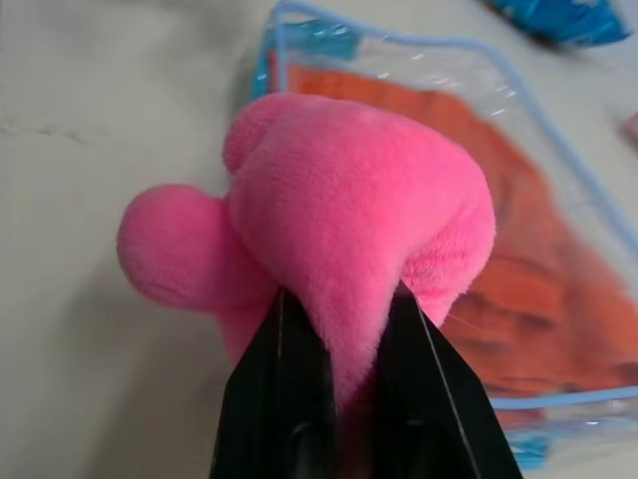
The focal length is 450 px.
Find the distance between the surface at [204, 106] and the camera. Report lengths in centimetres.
24.7 cm
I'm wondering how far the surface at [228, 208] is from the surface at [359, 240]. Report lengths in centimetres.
3.5 cm
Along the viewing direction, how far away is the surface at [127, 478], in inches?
4.9 in
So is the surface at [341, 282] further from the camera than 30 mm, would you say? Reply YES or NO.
YES
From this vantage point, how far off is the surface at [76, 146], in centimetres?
19.9 cm
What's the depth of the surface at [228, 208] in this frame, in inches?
3.6 in
